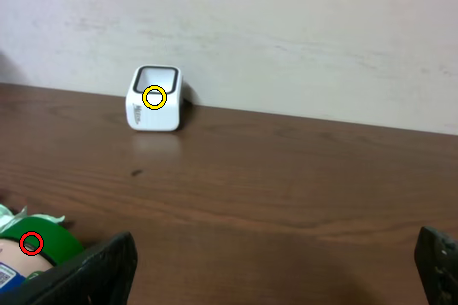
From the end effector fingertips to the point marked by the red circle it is 21.0 centimeters.
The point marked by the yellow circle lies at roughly 45.8 centimeters from the camera.
